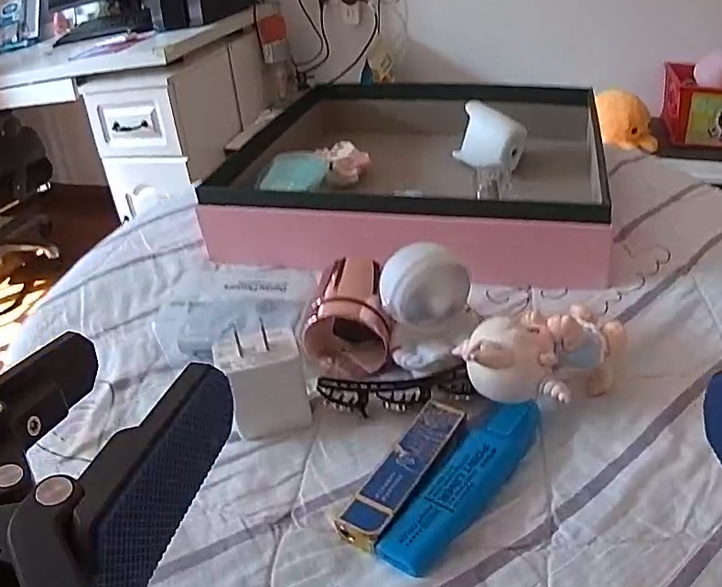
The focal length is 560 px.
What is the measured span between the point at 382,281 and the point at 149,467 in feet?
0.692

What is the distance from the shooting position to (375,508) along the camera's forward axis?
0.725ft

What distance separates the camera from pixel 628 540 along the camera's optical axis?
7.75 inches

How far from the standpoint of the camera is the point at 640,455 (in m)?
0.229

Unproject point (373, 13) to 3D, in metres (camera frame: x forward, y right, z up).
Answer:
(1.422, 0.015, 0.764)

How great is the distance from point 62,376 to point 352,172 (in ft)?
1.166

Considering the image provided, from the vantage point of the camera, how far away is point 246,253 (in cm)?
40.1

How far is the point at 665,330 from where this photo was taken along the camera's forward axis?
11.38 inches

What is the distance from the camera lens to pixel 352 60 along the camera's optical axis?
1.512m

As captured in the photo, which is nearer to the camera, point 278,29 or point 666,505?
point 666,505

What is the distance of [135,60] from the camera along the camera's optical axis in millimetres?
1132

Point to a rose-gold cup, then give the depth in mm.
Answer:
[348, 317], 288 mm

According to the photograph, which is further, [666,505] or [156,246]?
[156,246]

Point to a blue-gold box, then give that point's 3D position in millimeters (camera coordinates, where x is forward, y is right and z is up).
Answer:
[398, 468], at (237, 14, -76)

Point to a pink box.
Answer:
[403, 230]

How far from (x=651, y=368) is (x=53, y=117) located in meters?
2.492

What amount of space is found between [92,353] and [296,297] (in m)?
0.169

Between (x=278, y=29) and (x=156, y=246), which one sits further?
(x=278, y=29)

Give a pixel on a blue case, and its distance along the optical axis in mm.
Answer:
(457, 491), 224 mm

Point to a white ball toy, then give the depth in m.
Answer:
(425, 285), 0.273 m

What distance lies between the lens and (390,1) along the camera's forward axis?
1.400m

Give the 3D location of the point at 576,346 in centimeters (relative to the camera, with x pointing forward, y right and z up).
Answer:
(23.9, 9.5, -2.6)

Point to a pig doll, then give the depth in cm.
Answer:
(535, 344), 23.8 cm
